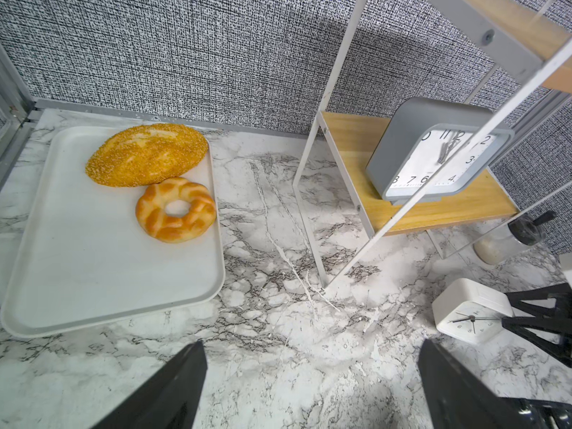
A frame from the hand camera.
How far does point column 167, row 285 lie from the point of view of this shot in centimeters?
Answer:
32.4
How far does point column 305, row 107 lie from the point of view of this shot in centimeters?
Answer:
55.2
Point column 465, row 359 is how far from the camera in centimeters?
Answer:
36.2
